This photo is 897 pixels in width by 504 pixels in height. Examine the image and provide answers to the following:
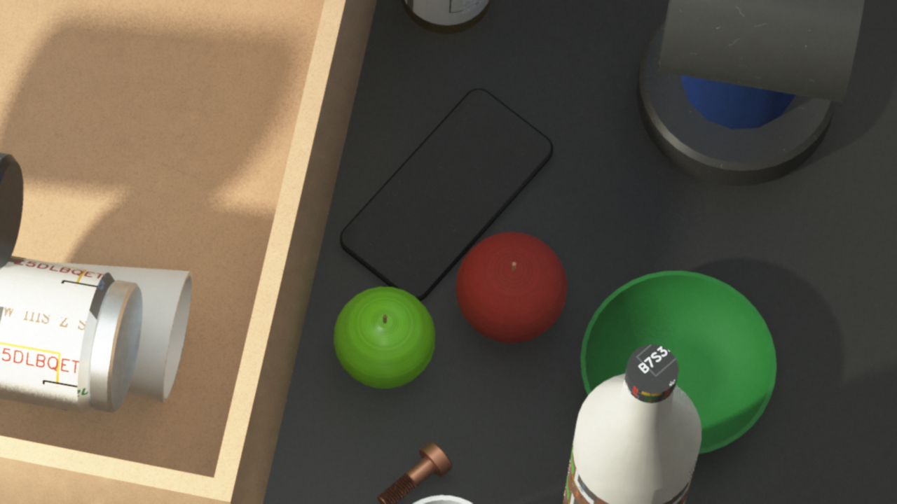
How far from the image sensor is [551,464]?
2.55 meters

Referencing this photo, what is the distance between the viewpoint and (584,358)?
254.1 cm

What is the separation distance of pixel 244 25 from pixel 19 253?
22.2 centimetres

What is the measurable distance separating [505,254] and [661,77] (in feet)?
0.58

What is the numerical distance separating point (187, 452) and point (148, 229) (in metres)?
0.16

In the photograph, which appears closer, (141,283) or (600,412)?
(600,412)

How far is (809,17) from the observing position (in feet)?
7.46

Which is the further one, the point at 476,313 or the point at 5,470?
the point at 476,313

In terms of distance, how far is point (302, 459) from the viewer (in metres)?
2.55

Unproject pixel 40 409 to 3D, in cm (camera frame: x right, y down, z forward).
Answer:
(-26.6, 10.3, 255.5)

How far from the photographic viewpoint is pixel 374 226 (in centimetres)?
260.0

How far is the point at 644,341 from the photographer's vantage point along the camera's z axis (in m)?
2.58

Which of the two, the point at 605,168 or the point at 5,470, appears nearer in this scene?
the point at 5,470

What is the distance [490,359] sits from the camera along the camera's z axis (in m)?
2.58

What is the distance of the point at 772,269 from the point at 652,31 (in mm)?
179

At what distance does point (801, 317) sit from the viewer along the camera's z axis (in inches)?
102.09

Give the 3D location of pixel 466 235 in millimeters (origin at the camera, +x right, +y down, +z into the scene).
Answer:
(12, -11, 2599)
